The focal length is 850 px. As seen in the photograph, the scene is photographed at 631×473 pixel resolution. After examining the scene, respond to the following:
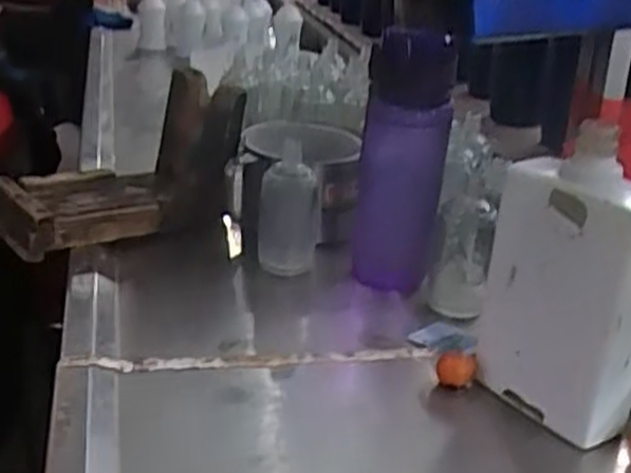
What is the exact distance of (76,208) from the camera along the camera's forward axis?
0.812 m

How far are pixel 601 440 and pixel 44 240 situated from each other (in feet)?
1.652

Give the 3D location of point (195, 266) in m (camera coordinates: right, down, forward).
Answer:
(-0.116, 0.029, 0.815)

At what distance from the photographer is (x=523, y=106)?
3.931 feet

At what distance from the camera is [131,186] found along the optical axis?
35.00 inches

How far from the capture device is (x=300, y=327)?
30.19 inches

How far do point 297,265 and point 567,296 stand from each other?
0.938 ft

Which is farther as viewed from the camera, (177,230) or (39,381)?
(39,381)

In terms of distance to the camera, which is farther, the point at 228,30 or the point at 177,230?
the point at 228,30

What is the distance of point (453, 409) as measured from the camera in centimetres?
64.6

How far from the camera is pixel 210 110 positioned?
934mm

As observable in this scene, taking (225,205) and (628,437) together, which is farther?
(225,205)

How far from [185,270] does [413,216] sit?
0.730ft

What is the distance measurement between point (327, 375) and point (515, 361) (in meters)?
0.147

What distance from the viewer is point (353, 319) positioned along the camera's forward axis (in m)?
0.757

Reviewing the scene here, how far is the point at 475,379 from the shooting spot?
0.645 meters

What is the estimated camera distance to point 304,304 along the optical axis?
2.563 ft

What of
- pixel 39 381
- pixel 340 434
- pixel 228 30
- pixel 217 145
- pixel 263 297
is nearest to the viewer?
pixel 340 434

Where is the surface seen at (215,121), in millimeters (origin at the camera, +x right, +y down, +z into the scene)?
(-108, -123, 911)

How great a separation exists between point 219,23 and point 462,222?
3.927 ft

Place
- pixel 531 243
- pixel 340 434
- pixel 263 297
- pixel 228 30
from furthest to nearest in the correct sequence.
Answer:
pixel 228 30, pixel 263 297, pixel 340 434, pixel 531 243

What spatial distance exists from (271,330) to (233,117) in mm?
225

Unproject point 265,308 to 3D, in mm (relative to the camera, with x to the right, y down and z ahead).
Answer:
(-46, 67, 790)
